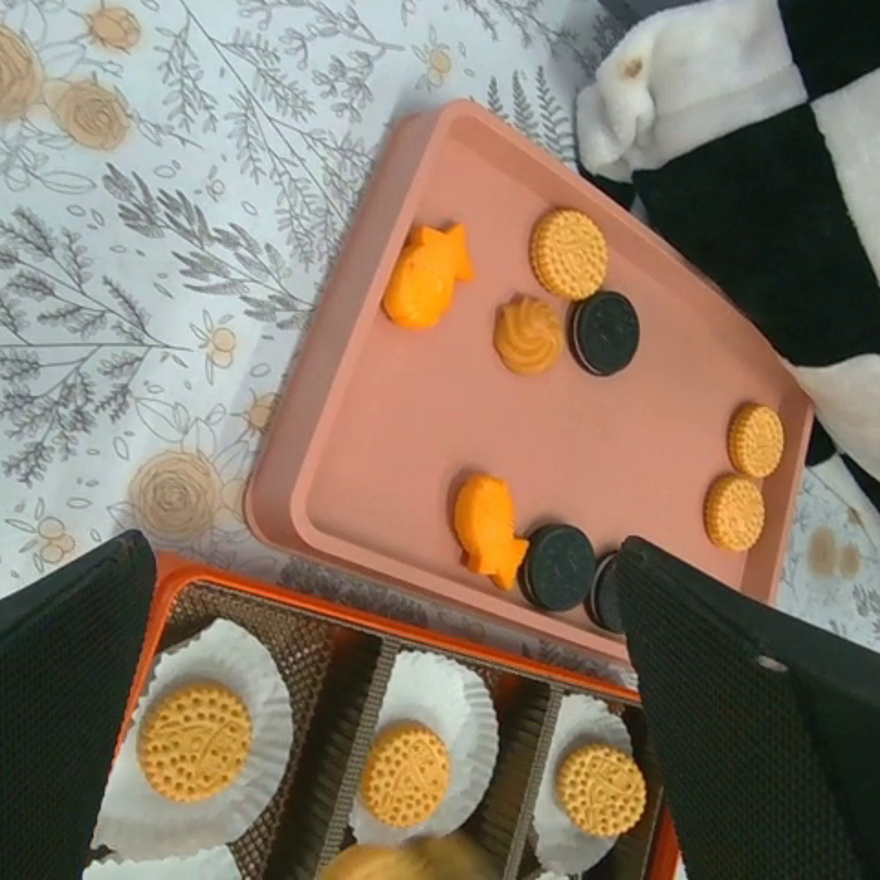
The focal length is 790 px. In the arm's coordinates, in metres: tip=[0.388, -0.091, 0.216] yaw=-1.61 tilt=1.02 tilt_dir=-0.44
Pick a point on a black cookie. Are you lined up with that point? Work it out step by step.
Black cookie: at (602, 321)
Where the gripper would land if lowered vertically: (123, 504)
Offset right in the picture: about 0.244 m
Offset up in the picture: about 0.096 m
Picture right, in the arm's axes = (cos(yaw), sin(yaw)) = (cos(-1.61), sin(-1.61)) = (-0.039, -0.999)
Picture up, in the arm's axes = (-sin(yaw), cos(yaw)) = (0.999, -0.039)
Move = offset right * picture right + offset up * picture up = 0.244 * (-0.039, -0.999) + 0.096 * (0.999, -0.039) = (0.086, -0.247) m
New position = tip + move = (0.388, -0.091) + (0.086, -0.247) = (0.474, -0.338) m
Distance to move = sqrt(0.086^2 + (-0.247)^2) = 0.262 m
Lined up (within 0.02 m)? 0.262 >= 0.02, so no
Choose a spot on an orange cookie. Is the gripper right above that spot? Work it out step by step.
Orange cookie: at (197, 732)
Where the gripper would land if lowered vertically: (123, 504)
Offset right in the picture: about 0.027 m
Offset up in the picture: about -0.094 m
Picture right, in the arm's axes = (cos(yaw), sin(yaw)) = (cos(-1.61), sin(-1.61)) = (-0.039, -0.999)
Picture up, in the arm's axes = (-sin(yaw), cos(yaw)) = (0.999, -0.039)
Move = offset right * picture right + offset up * picture up = 0.027 * (-0.039, -0.999) + (-0.094) * (0.999, -0.039) = (-0.095, -0.023) m
New position = tip + move = (0.388, -0.091) + (-0.095, -0.023) = (0.293, -0.114) m
Distance to move = sqrt((-0.095)^2 + (-0.023)^2) = 0.098 m
Lined up (within 0.02 m)? 0.098 >= 0.02, so no
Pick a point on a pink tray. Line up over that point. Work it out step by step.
Pink tray: at (407, 411)
Where the gripper would land if lowered vertically: (123, 504)
Offset right in the picture: about 0.129 m
Offset up in the picture: about 0.043 m
Picture right, in the arm's axes = (cos(yaw), sin(yaw)) = (cos(-1.61), sin(-1.61)) = (-0.039, -0.999)
Picture up, in the arm's axes = (-sin(yaw), cos(yaw)) = (0.999, -0.039)
Move = offset right * picture right + offset up * picture up = 0.129 * (-0.039, -0.999) + 0.043 * (0.999, -0.039) = (0.038, -0.131) m
New position = tip + move = (0.388, -0.091) + (0.038, -0.131) = (0.426, -0.222) m
Distance to move = sqrt(0.038^2 + (-0.131)^2) = 0.136 m
Lined up already (within 0.02 m)? 0.136 >= 0.02, so no
